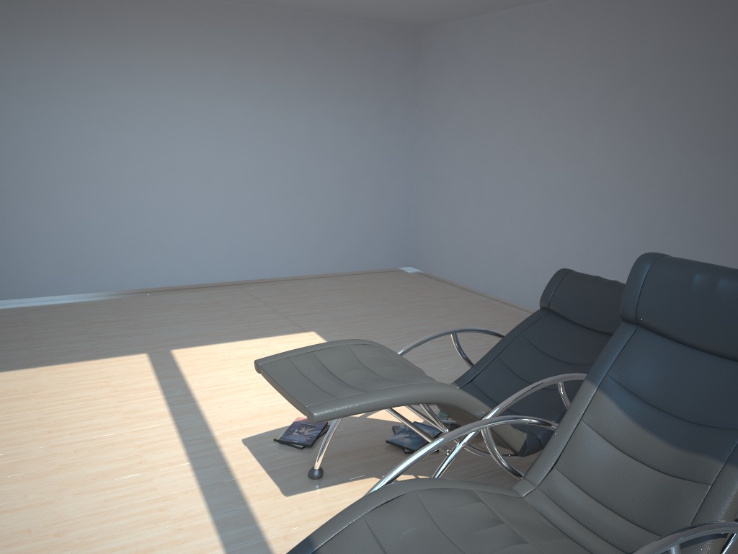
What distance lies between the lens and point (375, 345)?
9.99 feet

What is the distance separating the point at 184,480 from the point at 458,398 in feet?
4.78

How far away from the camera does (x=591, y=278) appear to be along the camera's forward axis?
351 centimetres

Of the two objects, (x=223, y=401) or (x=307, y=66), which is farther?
(x=307, y=66)

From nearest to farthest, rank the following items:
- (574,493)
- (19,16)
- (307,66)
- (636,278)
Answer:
(574,493)
(636,278)
(19,16)
(307,66)

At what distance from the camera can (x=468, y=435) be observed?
258cm

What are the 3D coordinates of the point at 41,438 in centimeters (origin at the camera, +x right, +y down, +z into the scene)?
(-178, 87, 346)

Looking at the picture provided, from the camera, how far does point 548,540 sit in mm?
2031

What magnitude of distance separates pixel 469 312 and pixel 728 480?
14.4ft

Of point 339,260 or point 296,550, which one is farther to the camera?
point 339,260

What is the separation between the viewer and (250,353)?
16.1ft

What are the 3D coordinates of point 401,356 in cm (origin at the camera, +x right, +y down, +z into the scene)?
(15, 38, 308)

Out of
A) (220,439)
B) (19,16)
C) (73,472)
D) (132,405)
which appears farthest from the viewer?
(19,16)

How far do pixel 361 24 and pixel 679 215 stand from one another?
4128mm

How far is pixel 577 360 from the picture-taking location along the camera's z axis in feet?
10.5

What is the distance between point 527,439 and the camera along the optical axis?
2846mm

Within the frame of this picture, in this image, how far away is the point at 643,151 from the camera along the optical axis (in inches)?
202

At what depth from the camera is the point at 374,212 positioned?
7.80 meters

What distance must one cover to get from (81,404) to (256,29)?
435cm

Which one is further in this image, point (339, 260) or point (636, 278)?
point (339, 260)

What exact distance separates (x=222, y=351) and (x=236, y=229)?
234cm

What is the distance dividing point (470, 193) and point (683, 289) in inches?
191

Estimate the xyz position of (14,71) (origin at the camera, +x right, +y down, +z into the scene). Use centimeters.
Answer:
(-314, -182, 566)
